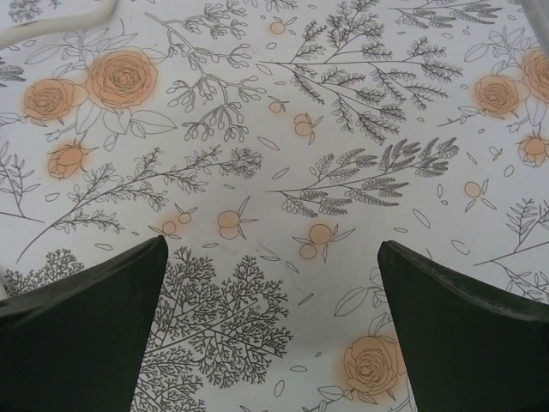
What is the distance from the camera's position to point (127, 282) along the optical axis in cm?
11.0

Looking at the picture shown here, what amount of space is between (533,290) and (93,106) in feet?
0.843

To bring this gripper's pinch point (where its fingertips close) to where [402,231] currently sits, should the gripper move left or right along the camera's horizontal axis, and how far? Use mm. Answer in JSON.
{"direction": "right", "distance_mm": 69}

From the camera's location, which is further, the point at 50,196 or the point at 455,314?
the point at 50,196

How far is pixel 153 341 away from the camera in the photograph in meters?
0.158

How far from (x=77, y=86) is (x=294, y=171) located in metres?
0.133

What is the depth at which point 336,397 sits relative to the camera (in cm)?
15.6

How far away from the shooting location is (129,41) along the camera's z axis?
0.654 ft

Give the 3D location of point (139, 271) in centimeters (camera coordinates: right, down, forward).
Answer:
(-4.9, 2.4, 12.0)

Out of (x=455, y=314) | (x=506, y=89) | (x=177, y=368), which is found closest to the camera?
(x=455, y=314)

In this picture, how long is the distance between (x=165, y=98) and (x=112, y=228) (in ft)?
0.256

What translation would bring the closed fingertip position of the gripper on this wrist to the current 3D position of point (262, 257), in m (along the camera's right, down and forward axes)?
(-0.005, 0.007, 0.022)

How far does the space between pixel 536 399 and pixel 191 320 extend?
0.439ft

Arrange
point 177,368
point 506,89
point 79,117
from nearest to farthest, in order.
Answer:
point 177,368, point 79,117, point 506,89

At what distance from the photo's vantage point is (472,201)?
185 mm

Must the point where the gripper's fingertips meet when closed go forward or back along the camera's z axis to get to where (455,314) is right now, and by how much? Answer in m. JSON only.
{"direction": "back", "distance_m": 0.062}

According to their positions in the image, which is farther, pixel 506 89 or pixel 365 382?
pixel 506 89

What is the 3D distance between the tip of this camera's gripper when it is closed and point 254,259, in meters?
0.025

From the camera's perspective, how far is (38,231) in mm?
168

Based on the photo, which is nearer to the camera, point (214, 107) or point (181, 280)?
point (181, 280)

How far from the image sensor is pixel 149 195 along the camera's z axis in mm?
176

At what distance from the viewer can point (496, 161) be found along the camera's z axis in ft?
0.631

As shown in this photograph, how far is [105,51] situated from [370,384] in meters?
0.231

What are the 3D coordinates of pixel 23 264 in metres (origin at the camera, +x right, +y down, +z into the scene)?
(-0.124, 0.029, 0.164)

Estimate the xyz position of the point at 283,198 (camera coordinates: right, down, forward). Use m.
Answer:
(0.004, -0.003, 0.179)

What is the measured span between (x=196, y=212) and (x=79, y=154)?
7.2cm

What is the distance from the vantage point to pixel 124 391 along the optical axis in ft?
0.361
